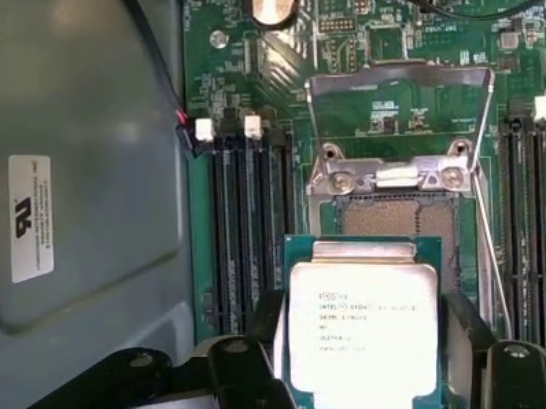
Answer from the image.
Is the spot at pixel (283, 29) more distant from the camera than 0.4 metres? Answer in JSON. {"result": false}
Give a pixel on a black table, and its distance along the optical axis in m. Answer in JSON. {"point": null, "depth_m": null}
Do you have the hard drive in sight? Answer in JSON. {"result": false}
